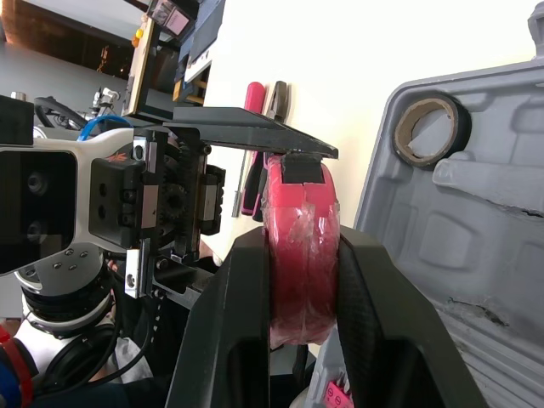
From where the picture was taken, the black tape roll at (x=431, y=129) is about 19 centimetres away.
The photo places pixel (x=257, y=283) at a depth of 7 centimetres.
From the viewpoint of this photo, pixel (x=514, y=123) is 15 centimetres away.
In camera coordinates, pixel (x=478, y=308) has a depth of 15 centimetres.
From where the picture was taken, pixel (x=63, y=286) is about 24 centimetres away.
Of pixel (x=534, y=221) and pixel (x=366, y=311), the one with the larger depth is pixel (x=534, y=221).
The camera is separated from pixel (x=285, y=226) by 8 centimetres.
